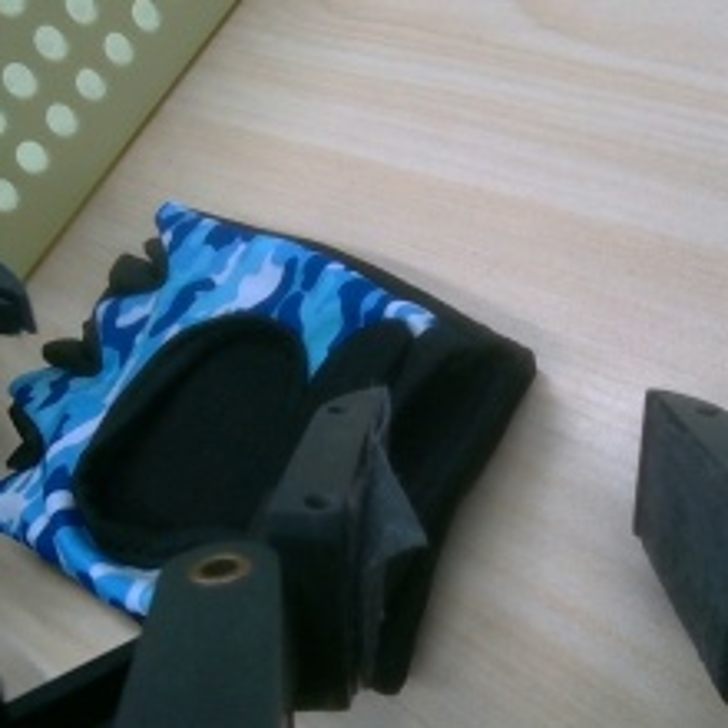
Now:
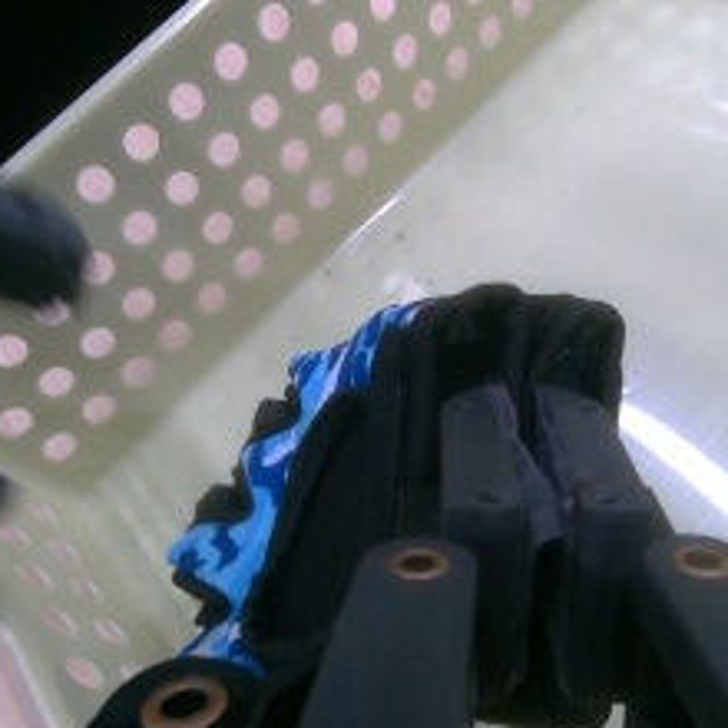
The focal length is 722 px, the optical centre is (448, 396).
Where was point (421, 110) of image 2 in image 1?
out of view
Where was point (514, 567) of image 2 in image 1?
on the gripper
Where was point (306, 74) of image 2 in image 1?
out of view
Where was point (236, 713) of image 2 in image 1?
on the gripper
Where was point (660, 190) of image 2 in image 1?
out of view
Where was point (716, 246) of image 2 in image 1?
out of view
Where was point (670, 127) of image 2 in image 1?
out of view
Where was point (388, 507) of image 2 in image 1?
on the gripper
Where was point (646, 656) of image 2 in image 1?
on the gripper
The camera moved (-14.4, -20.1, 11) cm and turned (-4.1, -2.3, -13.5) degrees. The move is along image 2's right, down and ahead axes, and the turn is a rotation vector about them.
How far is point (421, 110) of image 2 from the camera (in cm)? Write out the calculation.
Match in image 1: out of view, so can't triangulate
Estimated depth ≈ 22.7 cm
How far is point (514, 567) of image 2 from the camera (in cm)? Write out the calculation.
Match in image 1: it moves with the camera, so can't triangulate
Estimated depth ≈ 7.3 cm
